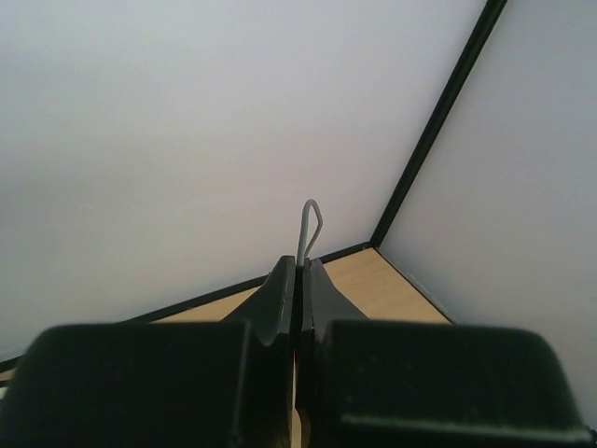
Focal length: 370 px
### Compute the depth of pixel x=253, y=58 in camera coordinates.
550 millimeters

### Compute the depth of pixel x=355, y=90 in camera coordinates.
722 millimeters

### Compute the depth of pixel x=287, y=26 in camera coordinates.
550 millimeters

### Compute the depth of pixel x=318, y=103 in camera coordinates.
686 millimeters

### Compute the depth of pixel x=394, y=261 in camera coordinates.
1155 millimeters

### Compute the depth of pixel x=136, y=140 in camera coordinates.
524 millimeters

